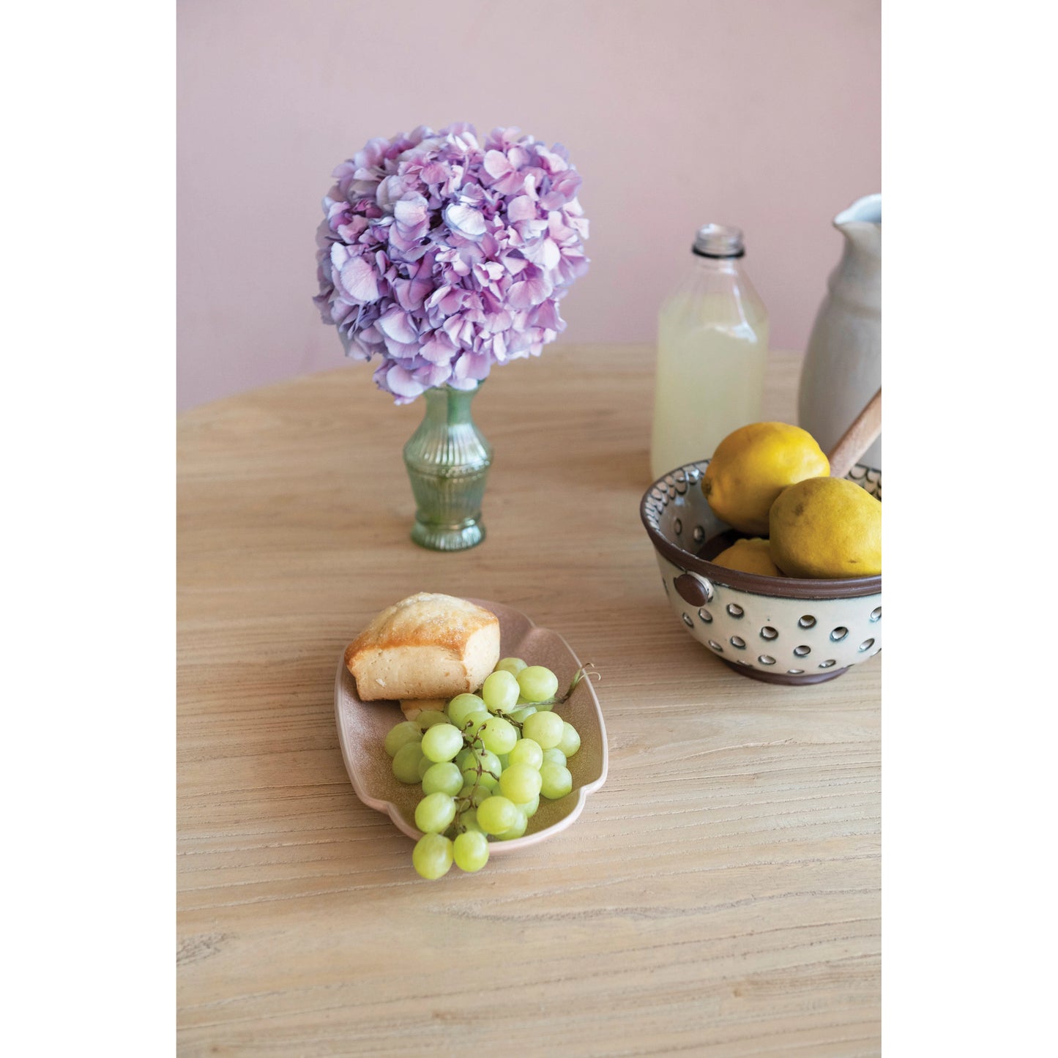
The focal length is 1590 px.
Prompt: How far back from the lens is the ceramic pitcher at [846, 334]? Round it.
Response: Close to 114 centimeters.

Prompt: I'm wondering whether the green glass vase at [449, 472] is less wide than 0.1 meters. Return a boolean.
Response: True

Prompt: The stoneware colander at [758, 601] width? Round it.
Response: About 16 centimeters, judging by the image.

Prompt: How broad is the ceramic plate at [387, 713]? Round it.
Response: About 14 centimeters across.

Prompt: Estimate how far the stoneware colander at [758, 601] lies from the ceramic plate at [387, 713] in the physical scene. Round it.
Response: Just about 22 centimeters.

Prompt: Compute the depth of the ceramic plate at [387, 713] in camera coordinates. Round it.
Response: Looks like 92 centimeters.

